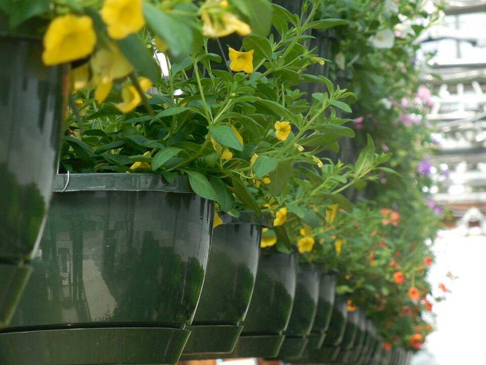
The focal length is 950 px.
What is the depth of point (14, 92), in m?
0.660
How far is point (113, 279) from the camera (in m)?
0.895
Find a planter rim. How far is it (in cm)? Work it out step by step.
Pixel: (119, 182)
Edge pixels: (54, 181), (189, 185)
Apparent size = √((189 − 54)² + (185 − 181)²) = 135 px
Real size ≈ 12.7 cm
Depth = focal length × real size ÷ apparent size = 950 × 12.7 ÷ 135 = 89.4 cm
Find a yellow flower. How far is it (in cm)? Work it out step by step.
Pixel: (68, 39)
Edge pixels: (42, 58), (92, 22)
Apparent size = √((92 − 42)² + (58 − 22)²) = 62 px
Real size ≈ 4.1 cm
Depth = focal length × real size ÷ apparent size = 950 × 4.1 ÷ 62 = 62.8 cm
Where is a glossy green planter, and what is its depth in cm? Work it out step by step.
Pixel: (226, 286)
Edge pixels: (204, 358), (248, 212)
Apparent size = √((248 − 204)² + (358 − 212)²) = 152 px
Real size ≈ 18.6 cm
Depth = focal length × real size ÷ apparent size = 950 × 18.6 ÷ 152 = 116.2 cm
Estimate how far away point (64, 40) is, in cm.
63.1
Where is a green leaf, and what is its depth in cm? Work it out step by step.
Pixel: (170, 30)
Edge pixels: (144, 1), (190, 52)
Apparent size = √((190 − 144)² + (52 − 1)²) = 69 px
Real size ≈ 4.7 cm
Depth = focal length × real size ÷ apparent size = 950 × 4.7 ÷ 69 = 64.7 cm
